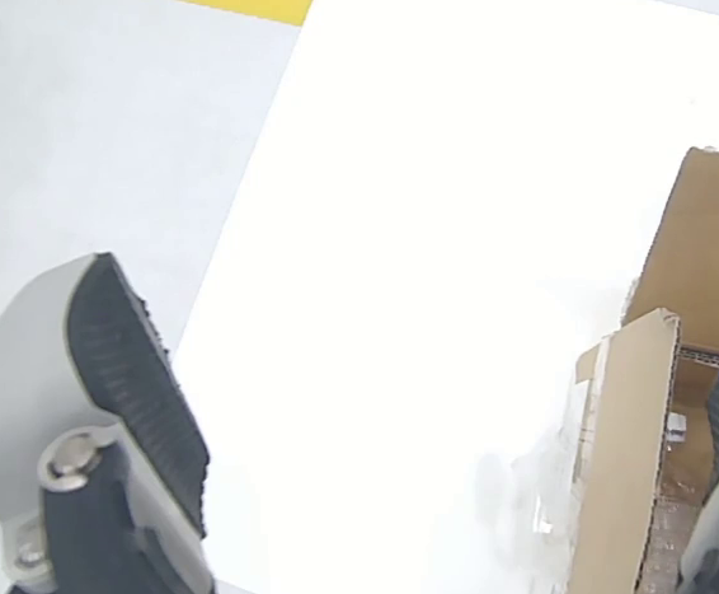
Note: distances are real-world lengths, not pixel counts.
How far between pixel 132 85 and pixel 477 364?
43.8cm

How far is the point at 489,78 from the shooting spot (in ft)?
1.77

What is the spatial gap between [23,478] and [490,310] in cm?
43.7

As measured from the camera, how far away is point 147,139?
0.61 metres

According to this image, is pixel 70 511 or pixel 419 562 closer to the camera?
pixel 70 511

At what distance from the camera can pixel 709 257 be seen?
0.28 m

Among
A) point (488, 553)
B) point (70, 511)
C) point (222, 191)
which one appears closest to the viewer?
point (70, 511)

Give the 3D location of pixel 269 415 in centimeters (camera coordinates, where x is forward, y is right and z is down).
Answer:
(52.2, -7.3, 9.8)

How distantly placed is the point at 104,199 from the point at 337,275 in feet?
0.80

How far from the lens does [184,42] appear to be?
0.63 meters

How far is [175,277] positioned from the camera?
0.57 m

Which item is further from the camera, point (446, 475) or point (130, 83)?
point (130, 83)

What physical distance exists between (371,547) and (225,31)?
0.51m

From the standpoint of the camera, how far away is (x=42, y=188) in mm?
619

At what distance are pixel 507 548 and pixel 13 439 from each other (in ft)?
1.45

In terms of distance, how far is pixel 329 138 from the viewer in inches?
21.93

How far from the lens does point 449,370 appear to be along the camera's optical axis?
0.50 m

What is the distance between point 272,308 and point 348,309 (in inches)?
2.63

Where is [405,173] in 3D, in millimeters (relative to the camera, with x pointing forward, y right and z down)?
(538, 42, -110)

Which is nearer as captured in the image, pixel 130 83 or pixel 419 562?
pixel 419 562

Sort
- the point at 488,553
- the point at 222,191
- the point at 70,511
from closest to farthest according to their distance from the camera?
the point at 70,511, the point at 488,553, the point at 222,191

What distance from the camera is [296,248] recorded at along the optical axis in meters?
0.54

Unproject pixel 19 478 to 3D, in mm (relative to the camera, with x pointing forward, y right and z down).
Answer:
(95, -50, 27)
